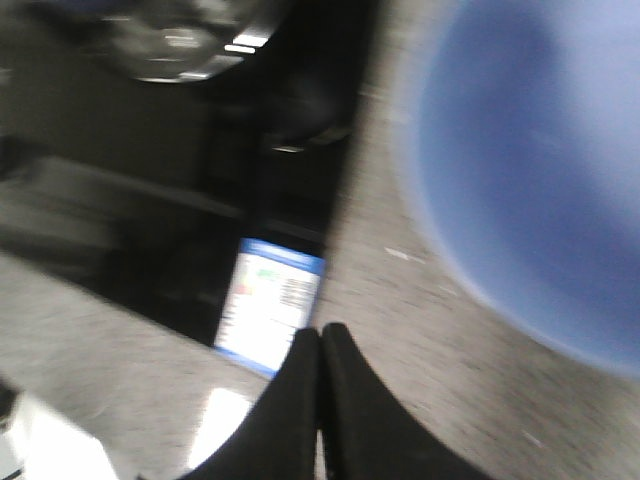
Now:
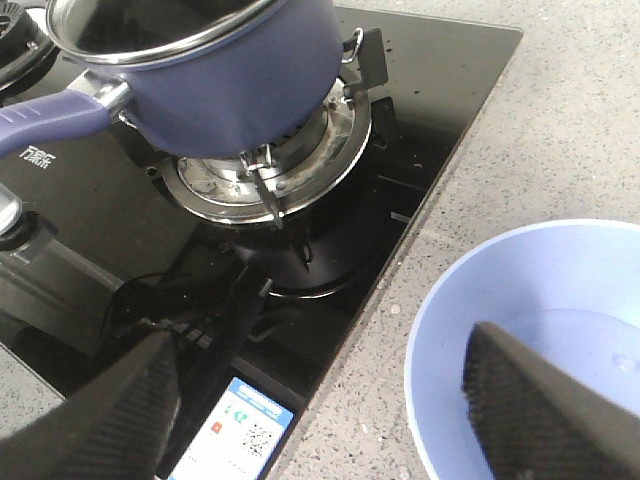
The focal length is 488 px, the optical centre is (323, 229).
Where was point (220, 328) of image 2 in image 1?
[227, 196]
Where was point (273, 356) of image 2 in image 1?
[287, 208]
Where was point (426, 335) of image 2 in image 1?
[433, 129]
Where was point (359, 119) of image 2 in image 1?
out of view
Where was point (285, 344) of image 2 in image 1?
[296, 193]
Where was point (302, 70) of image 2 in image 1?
out of view
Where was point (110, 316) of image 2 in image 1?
[121, 215]
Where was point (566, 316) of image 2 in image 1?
[606, 61]
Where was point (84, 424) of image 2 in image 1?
on the gripper
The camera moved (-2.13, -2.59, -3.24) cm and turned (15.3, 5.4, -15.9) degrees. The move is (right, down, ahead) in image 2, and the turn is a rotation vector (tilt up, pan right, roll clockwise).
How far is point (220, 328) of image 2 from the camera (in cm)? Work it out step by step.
Match in image 1: (227, 196)
Lens distortion: small
Without the rotation = (227, 196) rotated by (-15.3, -5.4, 15.9) degrees = (172, 294)
Parallax in x = 172 - 220 = -48 px
Pixels from centre = 172 - 323 = -151 px
Depth = (focal length * move right - pixels from centre * move ahead) / parallax = (488 * (-2.13) - (-151) * (-3.24)) / (-48) = (-1039.44 - 489.24) / (-48) = -1528.68 / (-48) = 31.8 cm
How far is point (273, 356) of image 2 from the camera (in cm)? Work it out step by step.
Match in image 1: (287, 208)
Lens distortion: small
Without the rotation = (287, 208) rotated by (-15.3, -5.4, 15.9) degrees = (228, 323)
Parallax in x = 228 - 273 = -45 px
Pixels from centre = 228 - 323 = -95 px
Depth = (focal length * move right - pixels from centre * move ahead) / parallax = (488 * (-2.13) - (-95) * (-3.24)) / (-45) = (-1039.44 - 307.8) / (-45) = -1347.24 / (-45) = 29.9 cm
